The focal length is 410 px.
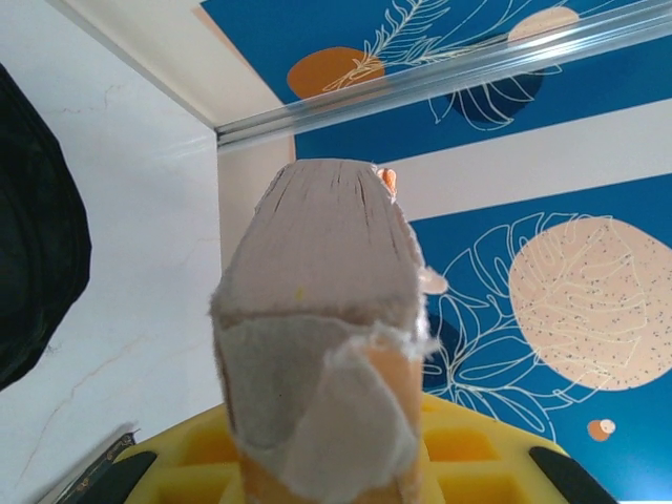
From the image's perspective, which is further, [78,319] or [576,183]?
[576,183]

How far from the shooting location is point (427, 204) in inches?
26.79

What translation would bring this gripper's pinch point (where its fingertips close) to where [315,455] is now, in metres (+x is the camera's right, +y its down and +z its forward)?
(-0.004, -0.011, -0.046)

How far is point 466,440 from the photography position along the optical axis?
0.236ft

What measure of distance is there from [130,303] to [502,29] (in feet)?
2.146

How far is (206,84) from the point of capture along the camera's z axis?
67.1 centimetres

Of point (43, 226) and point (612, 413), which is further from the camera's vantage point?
point (612, 413)

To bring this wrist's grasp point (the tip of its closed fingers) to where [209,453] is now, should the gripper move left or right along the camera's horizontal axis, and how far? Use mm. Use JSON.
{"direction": "left", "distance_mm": 25}

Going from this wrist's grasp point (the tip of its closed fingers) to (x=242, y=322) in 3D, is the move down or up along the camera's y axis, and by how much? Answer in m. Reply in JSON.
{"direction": "up", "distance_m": 0.027}

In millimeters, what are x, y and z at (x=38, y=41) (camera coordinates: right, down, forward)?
(-317, -223, 434)

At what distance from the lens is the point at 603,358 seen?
1.843 feet

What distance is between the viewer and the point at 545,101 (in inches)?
25.54

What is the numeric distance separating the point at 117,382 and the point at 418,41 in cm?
62.2

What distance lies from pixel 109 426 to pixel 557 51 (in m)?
0.802

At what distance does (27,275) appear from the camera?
30.7 cm

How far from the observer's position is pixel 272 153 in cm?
78.7

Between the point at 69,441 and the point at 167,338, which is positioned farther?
the point at 167,338

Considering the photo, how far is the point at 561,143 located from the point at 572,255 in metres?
0.176

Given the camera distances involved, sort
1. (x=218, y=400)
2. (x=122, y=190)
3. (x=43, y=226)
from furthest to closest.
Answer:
1. (x=218, y=400)
2. (x=122, y=190)
3. (x=43, y=226)

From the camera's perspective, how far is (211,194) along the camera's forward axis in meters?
0.708

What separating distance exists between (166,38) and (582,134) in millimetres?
624

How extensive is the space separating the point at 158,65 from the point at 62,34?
0.154 meters

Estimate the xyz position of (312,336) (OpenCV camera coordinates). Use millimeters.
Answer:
(-3, 10, 47)

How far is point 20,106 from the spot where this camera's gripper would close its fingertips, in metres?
0.350

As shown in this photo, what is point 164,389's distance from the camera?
524 mm

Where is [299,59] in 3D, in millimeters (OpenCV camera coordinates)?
(-58, -301, 644)

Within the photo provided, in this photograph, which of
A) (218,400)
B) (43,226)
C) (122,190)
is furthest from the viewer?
(218,400)
